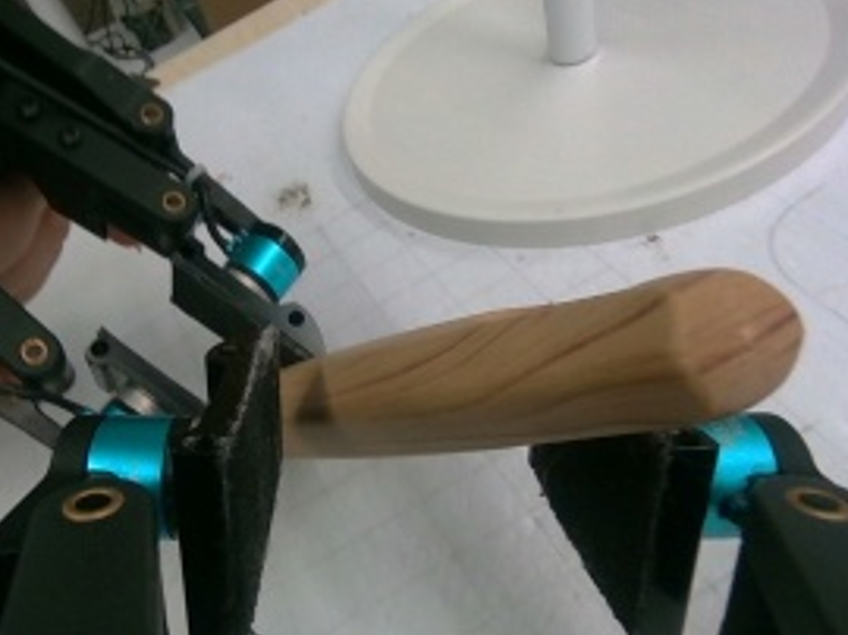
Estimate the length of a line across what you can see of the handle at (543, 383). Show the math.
Physical size ≈ 1.6 cm
Edge pixels: (528, 307), (555, 442)
Size in pixels = √((555 - 528)² + (442 - 307)²) = 138 px
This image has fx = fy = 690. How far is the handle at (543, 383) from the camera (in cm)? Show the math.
Depth = focal length × physical size / size in pixels = 690 × 1.6 / 138 = 8.0 cm
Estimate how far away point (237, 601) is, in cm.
7.8
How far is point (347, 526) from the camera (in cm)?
20.2
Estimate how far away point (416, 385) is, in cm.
8.8
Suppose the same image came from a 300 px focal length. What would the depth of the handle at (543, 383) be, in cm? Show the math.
Depth = focal length × physical size / size in pixels = 300 × 1.6 / 138 = 3.5 cm
